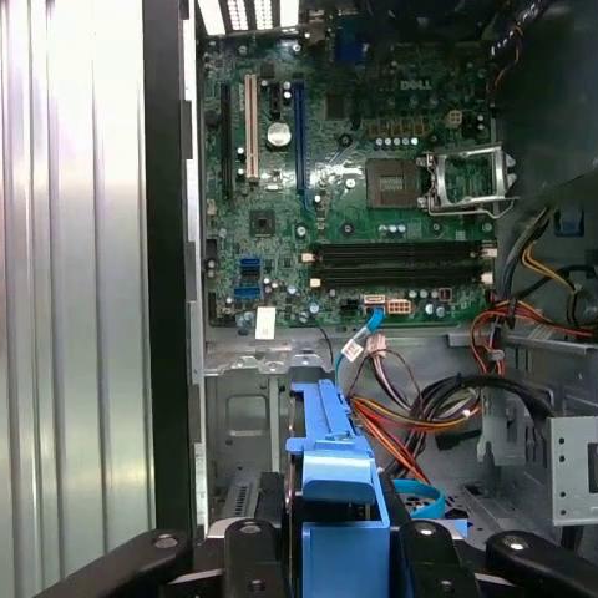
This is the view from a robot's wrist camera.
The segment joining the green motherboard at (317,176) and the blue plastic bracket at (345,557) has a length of 34.4 centimetres.
